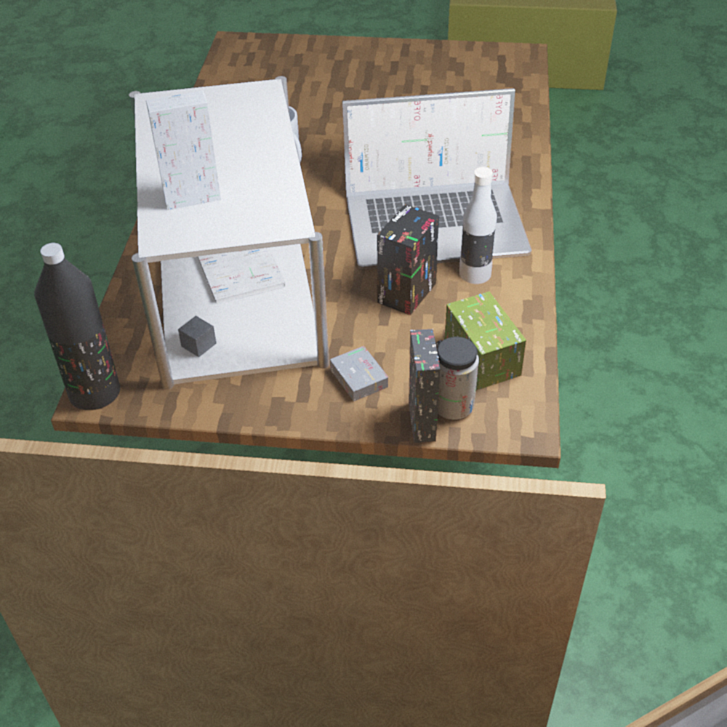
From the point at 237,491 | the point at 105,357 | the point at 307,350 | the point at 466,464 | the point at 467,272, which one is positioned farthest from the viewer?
the point at 466,464

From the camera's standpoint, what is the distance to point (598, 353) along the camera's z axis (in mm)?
2670

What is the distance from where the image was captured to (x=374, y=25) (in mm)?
3933

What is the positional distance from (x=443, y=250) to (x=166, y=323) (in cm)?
54.6

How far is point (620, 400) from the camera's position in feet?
8.381

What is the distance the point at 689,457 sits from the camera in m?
2.423

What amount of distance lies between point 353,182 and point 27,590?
101.9 cm

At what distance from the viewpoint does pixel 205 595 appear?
57.69 inches

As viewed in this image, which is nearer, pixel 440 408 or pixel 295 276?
pixel 440 408

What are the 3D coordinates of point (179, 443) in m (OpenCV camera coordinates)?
(-0.451, 0.195, 2.480)

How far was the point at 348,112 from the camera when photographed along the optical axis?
77.45 inches

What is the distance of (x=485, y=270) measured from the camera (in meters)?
1.889

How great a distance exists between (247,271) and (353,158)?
0.334 metres

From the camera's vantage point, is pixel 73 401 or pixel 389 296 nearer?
pixel 73 401

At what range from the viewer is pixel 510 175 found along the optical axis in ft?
7.039

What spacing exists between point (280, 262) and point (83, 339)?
1.559 feet

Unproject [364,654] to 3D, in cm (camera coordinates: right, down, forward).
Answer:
(0.2, 44.2, 153.8)
